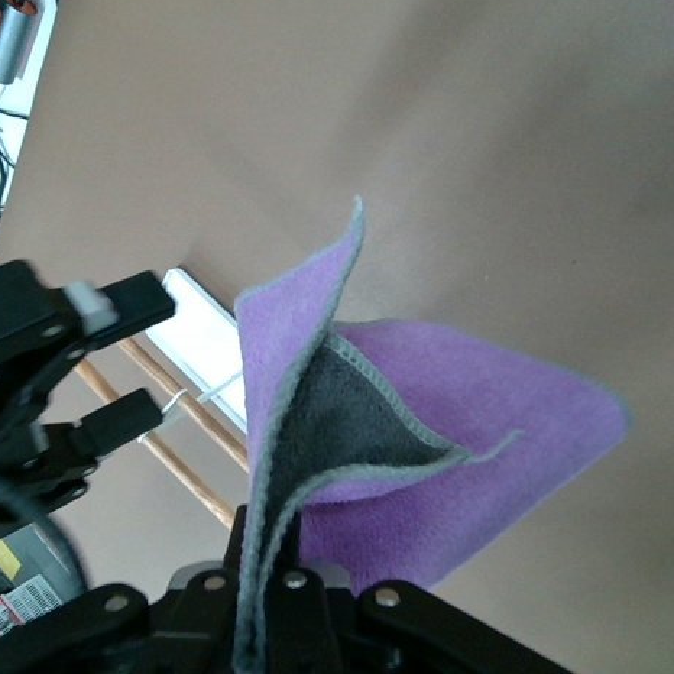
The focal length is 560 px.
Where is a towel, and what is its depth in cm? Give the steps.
Location: (411, 436)
Opposite edges: (242, 295), (453, 567)
Span in pixels = √((453 − 242)² + (567 − 295)²) = 344 px
True span ≈ 11.0 cm
Distance = focal length × true span / span in pixels = 560 × 11.0 / 344 = 17.9 cm
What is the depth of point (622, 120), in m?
0.341
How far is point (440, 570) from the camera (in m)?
0.161
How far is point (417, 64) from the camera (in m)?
0.394
